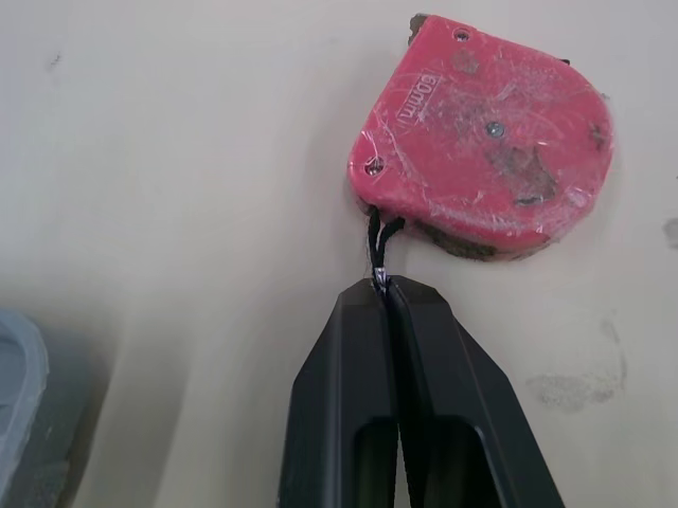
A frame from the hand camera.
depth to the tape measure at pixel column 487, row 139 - 4.0 in.
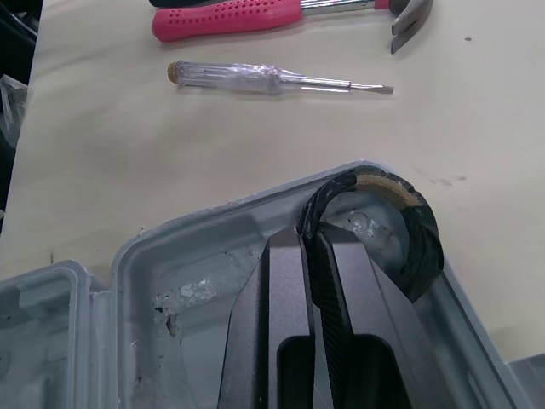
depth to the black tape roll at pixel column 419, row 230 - 3.8 in.
